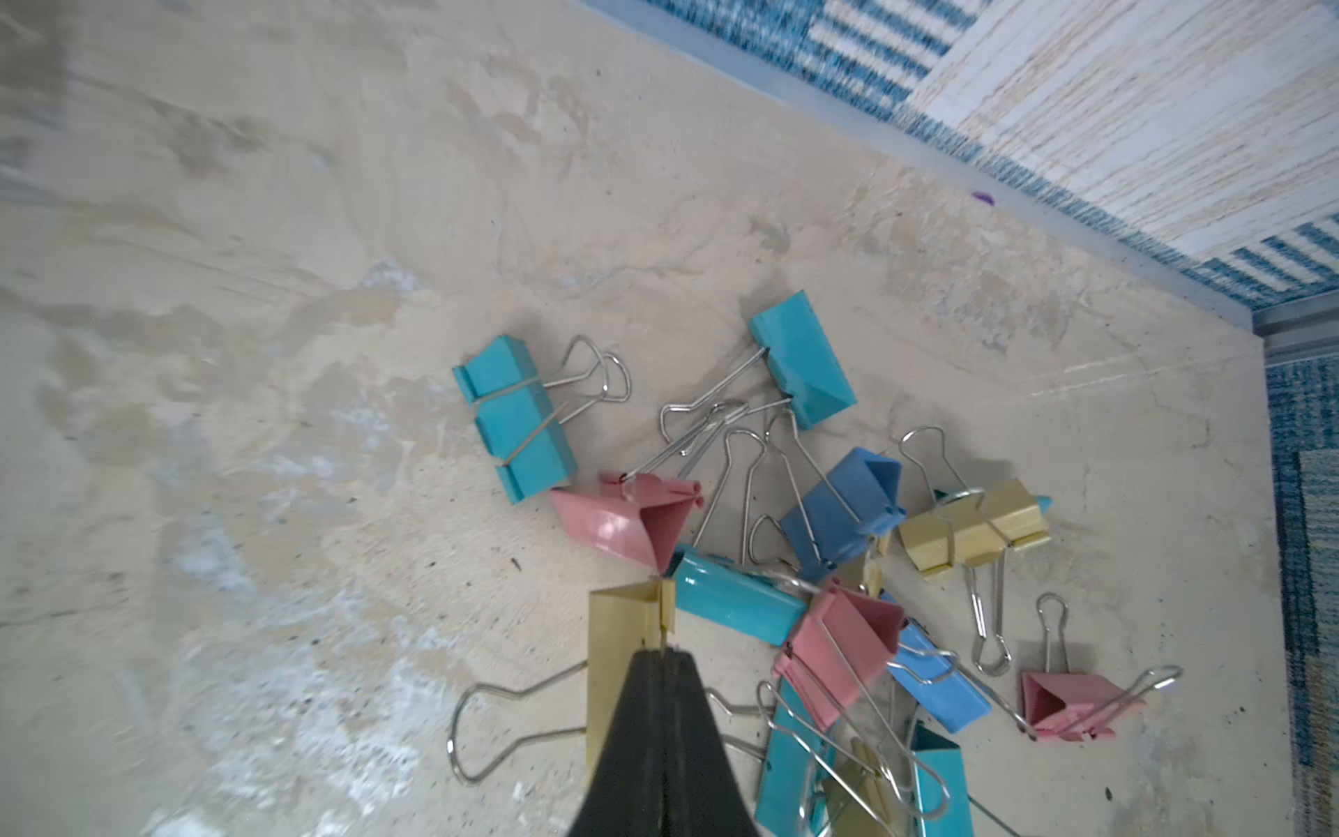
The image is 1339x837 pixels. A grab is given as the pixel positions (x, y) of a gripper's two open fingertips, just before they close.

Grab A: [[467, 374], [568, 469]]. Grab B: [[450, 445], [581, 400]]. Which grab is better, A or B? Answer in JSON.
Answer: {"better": "B", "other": "too_narrow"}

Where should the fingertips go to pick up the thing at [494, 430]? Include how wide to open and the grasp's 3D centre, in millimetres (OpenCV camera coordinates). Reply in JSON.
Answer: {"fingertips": [[451, 451], [577, 395]], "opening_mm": 49, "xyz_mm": [-54, 3, 174]}

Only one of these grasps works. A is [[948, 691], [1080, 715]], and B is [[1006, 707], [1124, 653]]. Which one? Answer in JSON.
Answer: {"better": "B", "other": "finger_hits_object"}

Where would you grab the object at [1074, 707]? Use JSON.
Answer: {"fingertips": [[1001, 704], [1136, 686]]}

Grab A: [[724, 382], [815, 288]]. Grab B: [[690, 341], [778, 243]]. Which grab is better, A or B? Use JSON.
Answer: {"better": "A", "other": "misses"}

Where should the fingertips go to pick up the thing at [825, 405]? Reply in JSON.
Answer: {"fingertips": [[736, 391], [838, 343]]}

